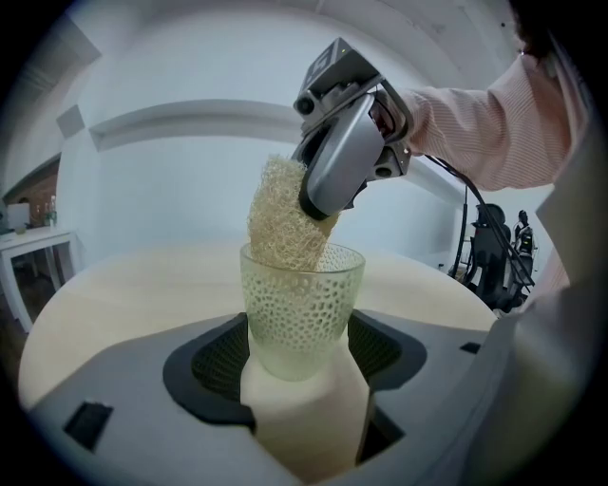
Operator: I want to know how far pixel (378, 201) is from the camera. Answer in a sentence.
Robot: It's about 106.1 centimeters away.
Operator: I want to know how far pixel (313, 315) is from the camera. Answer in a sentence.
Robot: It's about 7.5 centimeters away.
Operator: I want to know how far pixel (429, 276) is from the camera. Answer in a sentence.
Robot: It's about 39.3 centimeters away.
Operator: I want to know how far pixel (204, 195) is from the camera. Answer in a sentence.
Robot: It's about 71.9 centimeters away.
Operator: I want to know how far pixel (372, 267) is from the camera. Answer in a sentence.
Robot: It's about 44.1 centimeters away.
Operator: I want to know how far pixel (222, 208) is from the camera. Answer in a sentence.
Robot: It's about 76.5 centimeters away.
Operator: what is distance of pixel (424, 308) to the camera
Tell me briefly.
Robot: Maybe 22.8 centimeters.
